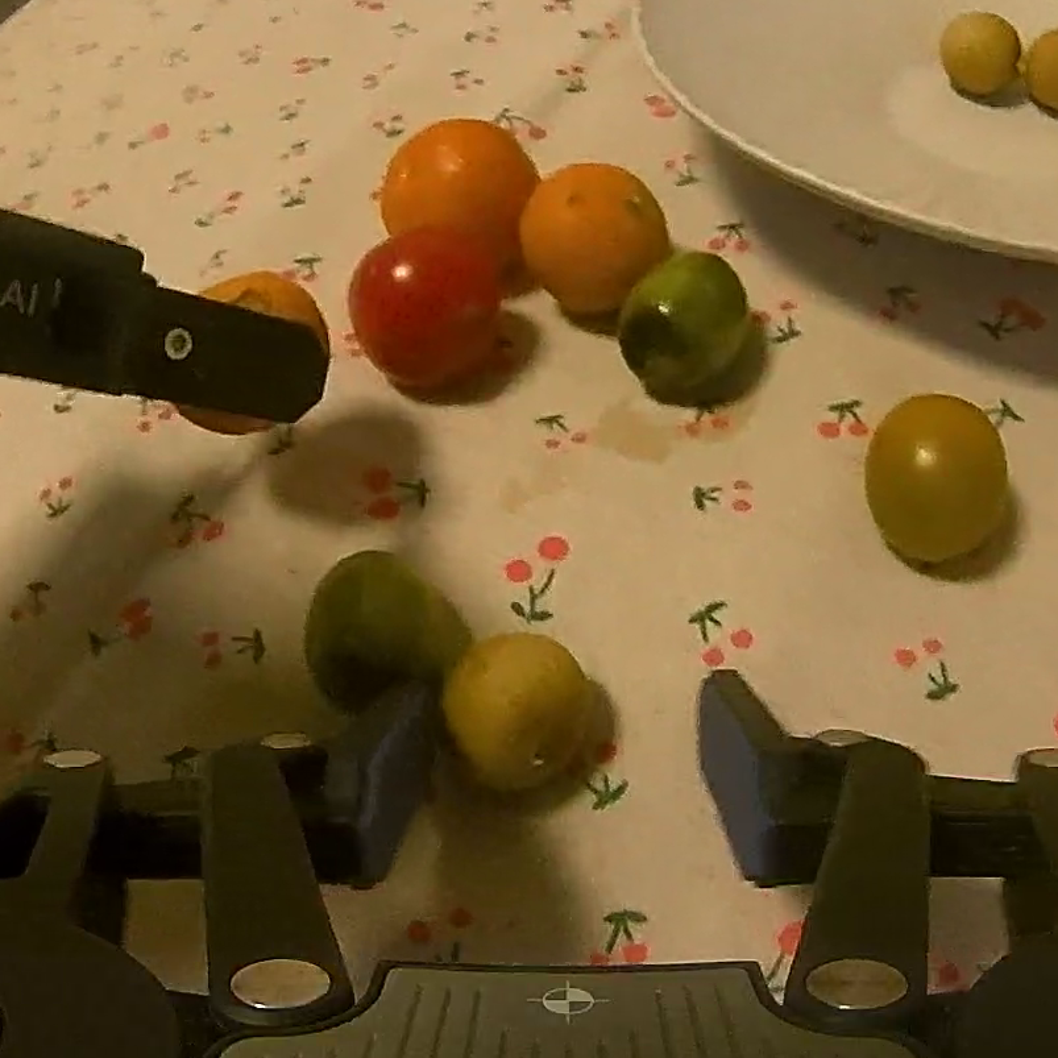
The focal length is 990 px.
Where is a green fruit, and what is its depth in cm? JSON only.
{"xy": [382, 629], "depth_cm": 16.3}
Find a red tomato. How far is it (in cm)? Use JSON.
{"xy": [426, 295], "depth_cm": 21.6}
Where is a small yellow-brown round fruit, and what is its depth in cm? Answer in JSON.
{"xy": [982, 52], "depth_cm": 26.3}
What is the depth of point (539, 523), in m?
0.202
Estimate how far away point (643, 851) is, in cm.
15.7
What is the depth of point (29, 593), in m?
0.208
